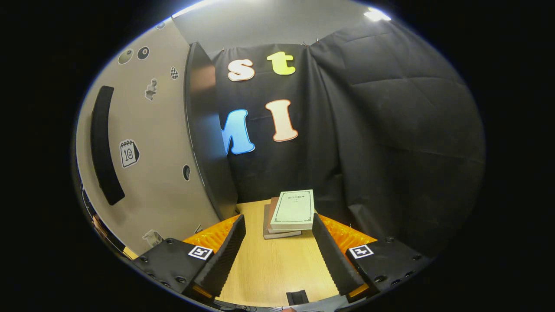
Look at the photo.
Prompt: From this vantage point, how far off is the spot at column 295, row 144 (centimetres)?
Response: Approximately 82.7cm.

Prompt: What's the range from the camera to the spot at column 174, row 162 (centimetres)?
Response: That's 25.3cm.

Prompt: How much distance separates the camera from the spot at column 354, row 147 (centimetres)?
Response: It's roughly 63.8cm from the lens.

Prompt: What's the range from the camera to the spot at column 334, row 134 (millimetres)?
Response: Somewhere near 746mm.

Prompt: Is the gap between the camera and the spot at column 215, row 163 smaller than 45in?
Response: yes

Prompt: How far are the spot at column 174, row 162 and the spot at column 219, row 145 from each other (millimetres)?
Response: Around 322mm.

